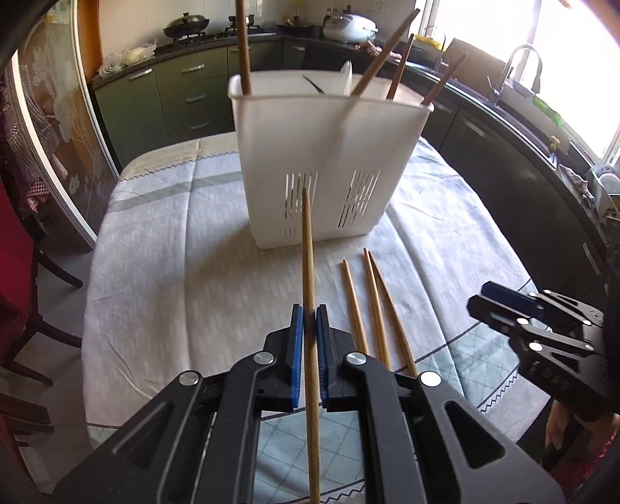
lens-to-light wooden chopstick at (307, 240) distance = 0.150 m
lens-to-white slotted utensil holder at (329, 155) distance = 0.156 m
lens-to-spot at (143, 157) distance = 0.325 m
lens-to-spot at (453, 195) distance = 0.333 m
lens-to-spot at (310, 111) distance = 0.122 m
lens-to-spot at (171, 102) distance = 1.104 m
